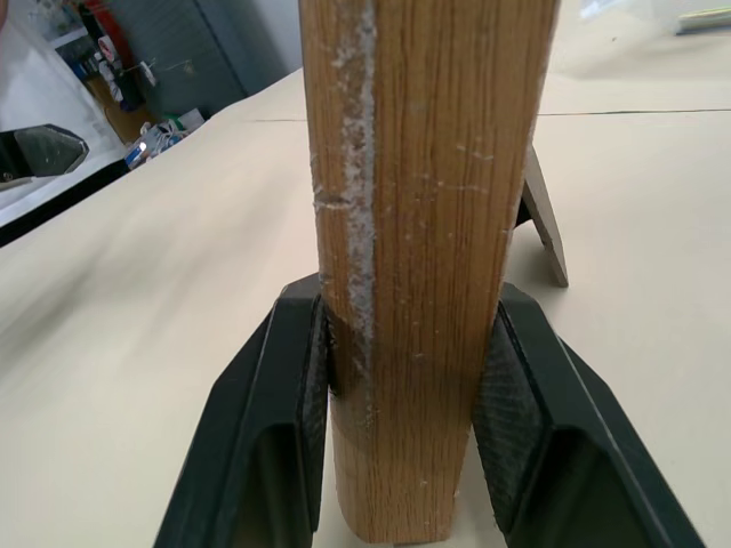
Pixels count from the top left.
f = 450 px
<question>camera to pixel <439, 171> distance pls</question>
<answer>Approximately 6.0 cm</answer>
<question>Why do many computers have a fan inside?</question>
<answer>The fan moves air through the computer to carry heat away from parts like the processor.</answer>
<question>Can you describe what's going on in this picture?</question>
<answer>A dark two-fingered gripper is closed around an upright brown piece with a visible grain and a pale scuffed streak down one side. Behind it, a flat greyish piece leans at an angle on a pale surface. Some blurry clutter, including something red, is visible at the upper left.</answer>
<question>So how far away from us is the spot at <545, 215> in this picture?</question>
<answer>Approximately 11.7 cm</answer>
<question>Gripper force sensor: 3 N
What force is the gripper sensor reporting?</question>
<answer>3 N</answer>
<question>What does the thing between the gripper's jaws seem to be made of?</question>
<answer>Wood</answer>
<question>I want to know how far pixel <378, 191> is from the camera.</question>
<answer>Approximately 6.1 cm</answer>
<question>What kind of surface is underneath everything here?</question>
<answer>A plain cream-coloured tabletop</answer>
